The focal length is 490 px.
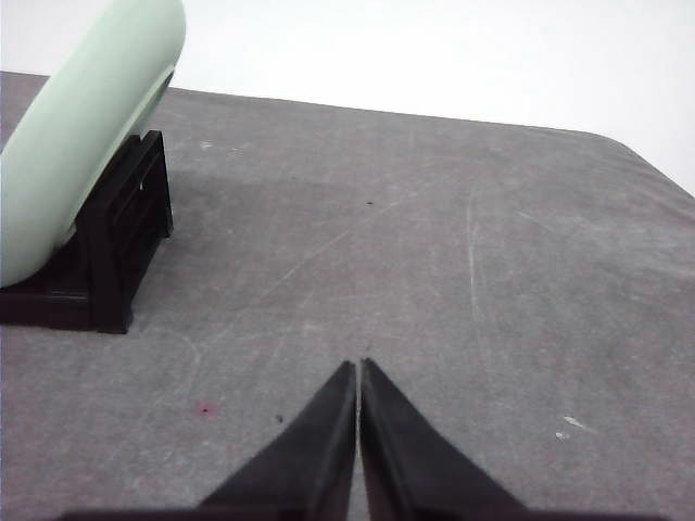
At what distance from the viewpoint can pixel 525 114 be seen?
693mm

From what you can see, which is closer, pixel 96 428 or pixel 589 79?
pixel 96 428

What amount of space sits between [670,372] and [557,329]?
0.069 meters

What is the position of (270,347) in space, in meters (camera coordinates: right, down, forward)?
(-0.050, 0.052, 0.286)

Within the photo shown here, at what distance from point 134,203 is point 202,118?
1.069ft

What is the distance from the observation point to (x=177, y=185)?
438 millimetres

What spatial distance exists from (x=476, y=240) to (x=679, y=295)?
0.523 feet

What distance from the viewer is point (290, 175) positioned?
0.484 m

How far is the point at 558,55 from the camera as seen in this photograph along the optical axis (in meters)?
0.653

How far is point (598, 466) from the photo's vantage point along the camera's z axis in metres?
0.245

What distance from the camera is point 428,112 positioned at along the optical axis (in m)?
0.692

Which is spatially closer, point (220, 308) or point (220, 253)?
point (220, 308)

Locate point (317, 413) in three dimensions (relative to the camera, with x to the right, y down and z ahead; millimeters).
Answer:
(-8, 29, 94)

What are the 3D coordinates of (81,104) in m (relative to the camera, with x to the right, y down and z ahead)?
(-0.110, -0.062, 0.197)

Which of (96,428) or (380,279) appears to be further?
(380,279)

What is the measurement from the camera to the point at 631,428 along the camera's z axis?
26.8 cm

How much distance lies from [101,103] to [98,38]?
2.5 cm

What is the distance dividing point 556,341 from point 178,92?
0.563 meters

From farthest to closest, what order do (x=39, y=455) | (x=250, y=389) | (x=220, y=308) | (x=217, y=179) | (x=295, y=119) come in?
(x=295, y=119) → (x=217, y=179) → (x=220, y=308) → (x=250, y=389) → (x=39, y=455)

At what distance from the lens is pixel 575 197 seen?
520 mm

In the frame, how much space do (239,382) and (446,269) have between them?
183 mm

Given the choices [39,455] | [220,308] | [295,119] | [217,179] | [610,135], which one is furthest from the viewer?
[610,135]

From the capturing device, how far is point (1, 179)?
19.1cm
